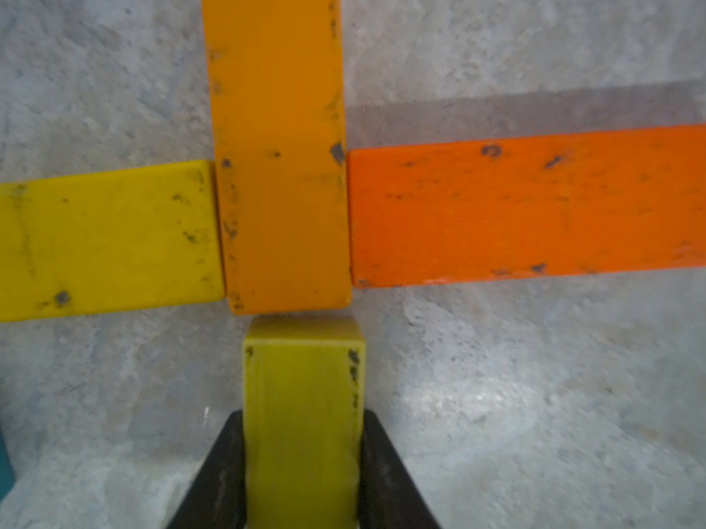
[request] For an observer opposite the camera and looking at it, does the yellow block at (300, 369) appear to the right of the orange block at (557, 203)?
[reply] Yes.
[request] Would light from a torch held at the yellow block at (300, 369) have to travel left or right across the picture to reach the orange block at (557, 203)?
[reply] Right.
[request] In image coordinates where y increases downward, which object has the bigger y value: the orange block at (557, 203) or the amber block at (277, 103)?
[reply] The orange block.
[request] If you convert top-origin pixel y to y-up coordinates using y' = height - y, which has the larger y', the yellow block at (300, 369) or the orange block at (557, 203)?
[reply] The orange block.
